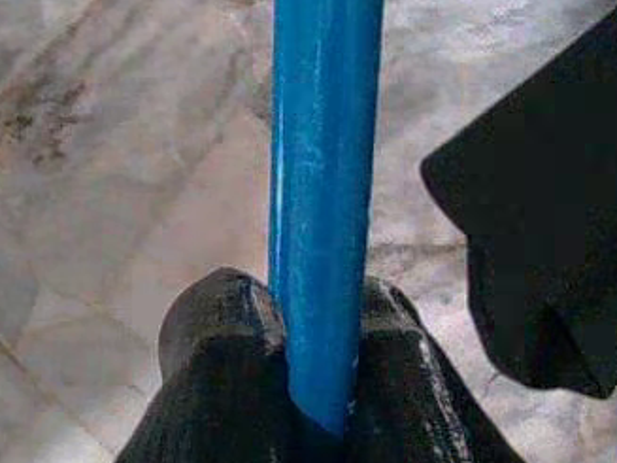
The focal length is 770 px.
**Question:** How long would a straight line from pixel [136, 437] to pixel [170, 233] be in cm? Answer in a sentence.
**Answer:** Taking depth into account, pixel [136, 437] and pixel [170, 233] are 88.2cm apart.

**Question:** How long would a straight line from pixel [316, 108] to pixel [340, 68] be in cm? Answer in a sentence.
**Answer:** Taking depth into account, pixel [316, 108] and pixel [340, 68] are 0.4cm apart.

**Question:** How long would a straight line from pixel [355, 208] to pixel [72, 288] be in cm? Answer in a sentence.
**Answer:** Taking depth into account, pixel [355, 208] and pixel [72, 288] are 84.8cm apart.

